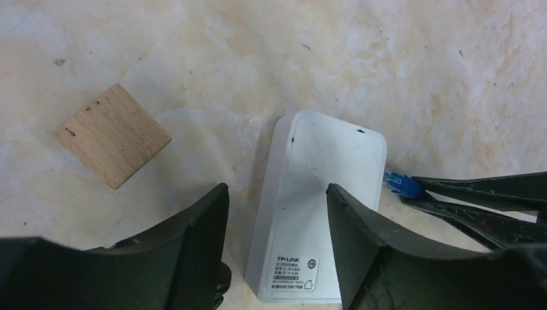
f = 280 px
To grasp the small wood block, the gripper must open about 3 centimetres.
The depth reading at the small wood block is 11 centimetres.
